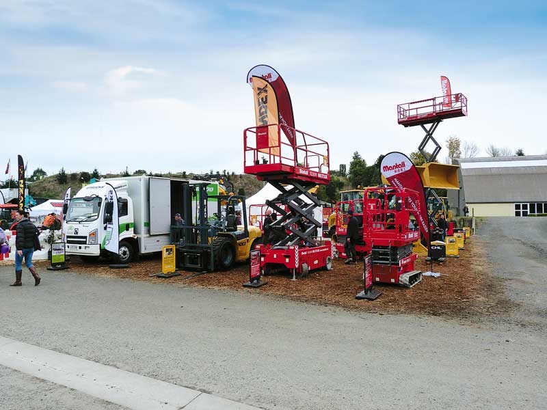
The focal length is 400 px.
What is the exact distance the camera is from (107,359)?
518 centimetres

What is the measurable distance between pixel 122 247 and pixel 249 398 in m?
11.6

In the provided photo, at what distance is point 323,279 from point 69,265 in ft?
30.7

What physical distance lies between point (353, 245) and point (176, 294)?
277 inches

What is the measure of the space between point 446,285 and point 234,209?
730cm

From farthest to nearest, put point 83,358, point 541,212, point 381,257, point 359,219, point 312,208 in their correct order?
point 541,212
point 359,219
point 312,208
point 381,257
point 83,358

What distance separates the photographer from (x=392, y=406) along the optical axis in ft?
12.7

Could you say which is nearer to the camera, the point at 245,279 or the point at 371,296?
the point at 371,296

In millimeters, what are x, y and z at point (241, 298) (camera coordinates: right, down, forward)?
(-707, 2076, 8977)

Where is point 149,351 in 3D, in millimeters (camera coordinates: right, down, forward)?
(-1675, 1980, 5449)

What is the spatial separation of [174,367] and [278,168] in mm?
6796

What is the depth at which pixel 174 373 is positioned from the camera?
4711mm

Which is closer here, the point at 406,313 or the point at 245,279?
the point at 406,313

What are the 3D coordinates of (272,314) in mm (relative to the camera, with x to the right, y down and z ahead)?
(-19, 2031, 7469)

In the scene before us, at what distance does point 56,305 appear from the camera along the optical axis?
8305mm

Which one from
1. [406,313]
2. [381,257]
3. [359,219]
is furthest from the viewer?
[359,219]

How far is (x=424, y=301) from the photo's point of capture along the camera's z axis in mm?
8492

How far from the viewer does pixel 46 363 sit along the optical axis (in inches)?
199

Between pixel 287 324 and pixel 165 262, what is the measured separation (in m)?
6.30

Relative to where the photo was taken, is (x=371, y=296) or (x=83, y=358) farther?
(x=371, y=296)

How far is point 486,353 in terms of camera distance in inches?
209

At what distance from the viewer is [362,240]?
49.4ft

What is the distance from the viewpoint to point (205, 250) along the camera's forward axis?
12609 mm
